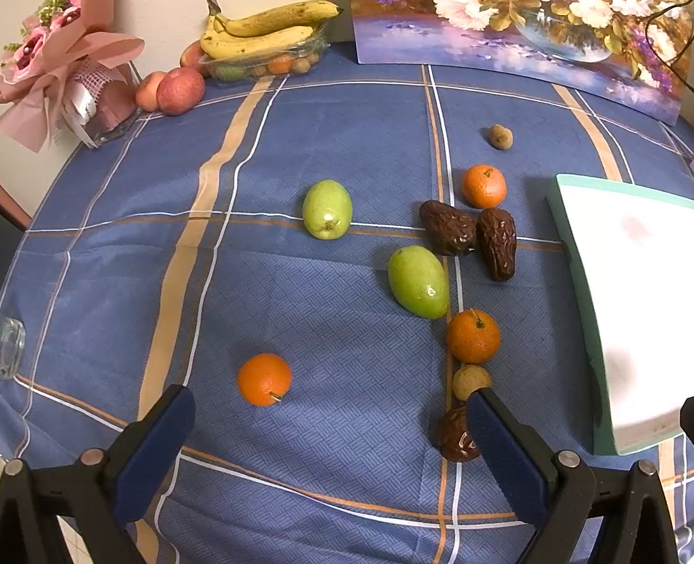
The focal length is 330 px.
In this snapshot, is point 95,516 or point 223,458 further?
point 223,458

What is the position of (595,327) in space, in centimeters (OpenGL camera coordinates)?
(17.3, -2.9, -17.6)

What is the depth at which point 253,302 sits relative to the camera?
0.783 feet

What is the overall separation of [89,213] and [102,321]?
0.18 meters

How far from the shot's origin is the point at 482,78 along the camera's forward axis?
349mm

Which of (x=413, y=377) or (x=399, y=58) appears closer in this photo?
(x=413, y=377)

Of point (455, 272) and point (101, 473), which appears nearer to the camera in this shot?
point (101, 473)

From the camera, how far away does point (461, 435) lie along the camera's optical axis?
0.16 metres

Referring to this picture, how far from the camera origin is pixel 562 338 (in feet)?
0.66

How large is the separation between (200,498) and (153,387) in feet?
0.31

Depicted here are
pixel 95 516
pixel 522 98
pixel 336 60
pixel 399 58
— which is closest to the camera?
pixel 95 516

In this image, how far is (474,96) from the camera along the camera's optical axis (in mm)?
326

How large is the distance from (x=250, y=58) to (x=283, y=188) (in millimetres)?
245

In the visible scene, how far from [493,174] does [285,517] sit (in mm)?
293

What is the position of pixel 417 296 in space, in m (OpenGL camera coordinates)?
(0.045, -0.009, -0.202)

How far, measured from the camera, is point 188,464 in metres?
0.18

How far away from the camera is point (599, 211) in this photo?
24.1 centimetres

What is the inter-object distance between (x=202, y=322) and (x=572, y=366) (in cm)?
28.4

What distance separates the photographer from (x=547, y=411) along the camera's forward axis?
180 millimetres

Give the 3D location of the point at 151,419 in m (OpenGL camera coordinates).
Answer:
(-0.054, -0.038, -0.073)

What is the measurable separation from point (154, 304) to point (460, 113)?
36.3cm

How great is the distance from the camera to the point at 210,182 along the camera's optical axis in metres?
0.30

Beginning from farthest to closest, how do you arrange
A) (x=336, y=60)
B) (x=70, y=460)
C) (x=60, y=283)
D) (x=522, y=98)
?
(x=336, y=60)
(x=522, y=98)
(x=60, y=283)
(x=70, y=460)
